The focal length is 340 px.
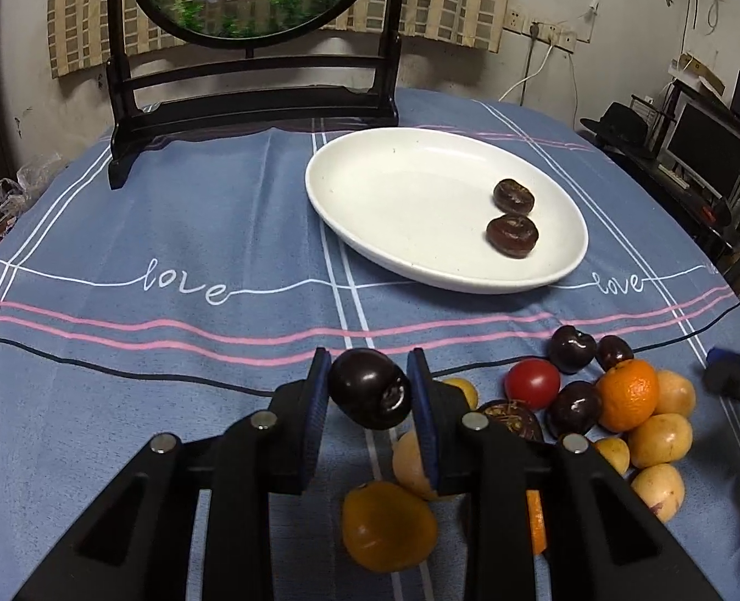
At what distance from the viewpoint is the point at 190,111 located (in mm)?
324

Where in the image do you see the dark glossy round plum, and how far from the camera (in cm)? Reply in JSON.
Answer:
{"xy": [368, 395], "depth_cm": 11.0}

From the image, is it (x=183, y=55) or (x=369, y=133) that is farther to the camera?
(x=183, y=55)

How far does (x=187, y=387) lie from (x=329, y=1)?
1.318 feet

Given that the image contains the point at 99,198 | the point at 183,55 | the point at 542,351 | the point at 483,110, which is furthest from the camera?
the point at 183,55

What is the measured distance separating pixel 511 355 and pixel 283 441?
16.5 cm

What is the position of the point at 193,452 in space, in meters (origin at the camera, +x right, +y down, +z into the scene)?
(-0.045, 0.040, 0.072)

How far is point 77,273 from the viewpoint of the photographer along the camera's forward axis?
192 mm

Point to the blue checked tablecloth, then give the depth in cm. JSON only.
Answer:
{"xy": [147, 229], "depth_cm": 23.5}

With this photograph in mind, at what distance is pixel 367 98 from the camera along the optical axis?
370 mm

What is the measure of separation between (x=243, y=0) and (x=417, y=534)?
46.5 centimetres

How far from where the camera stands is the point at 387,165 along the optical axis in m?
0.33

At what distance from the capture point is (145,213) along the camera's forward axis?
0.25m

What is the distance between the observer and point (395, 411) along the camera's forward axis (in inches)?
4.49

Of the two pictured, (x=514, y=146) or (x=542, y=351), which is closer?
(x=542, y=351)

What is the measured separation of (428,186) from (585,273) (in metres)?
0.17

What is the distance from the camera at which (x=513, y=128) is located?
44.7cm

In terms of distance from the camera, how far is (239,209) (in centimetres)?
26.2

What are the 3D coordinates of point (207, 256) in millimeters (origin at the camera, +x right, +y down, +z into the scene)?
(-118, -30, 224)

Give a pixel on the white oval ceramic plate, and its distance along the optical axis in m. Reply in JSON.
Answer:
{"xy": [383, 196], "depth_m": 0.294}
